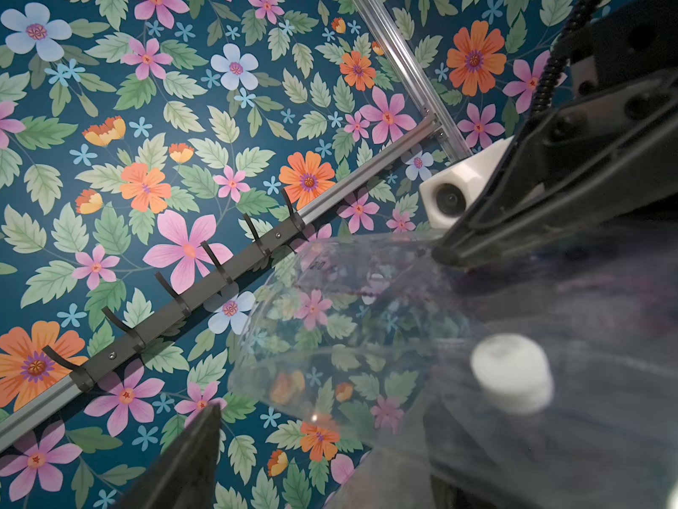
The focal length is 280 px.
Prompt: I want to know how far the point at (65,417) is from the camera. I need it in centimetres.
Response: 39.5 centimeters

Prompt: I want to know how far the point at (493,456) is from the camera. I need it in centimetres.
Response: 6.6 centimeters

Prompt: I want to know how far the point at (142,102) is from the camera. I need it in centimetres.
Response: 47.6 centimeters

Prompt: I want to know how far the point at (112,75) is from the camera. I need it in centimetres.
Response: 46.4 centimeters

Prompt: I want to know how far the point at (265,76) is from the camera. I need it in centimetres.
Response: 56.3 centimeters

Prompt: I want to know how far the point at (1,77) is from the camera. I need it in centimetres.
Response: 41.0 centimeters

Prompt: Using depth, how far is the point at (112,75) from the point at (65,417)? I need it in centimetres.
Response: 50.9 centimeters

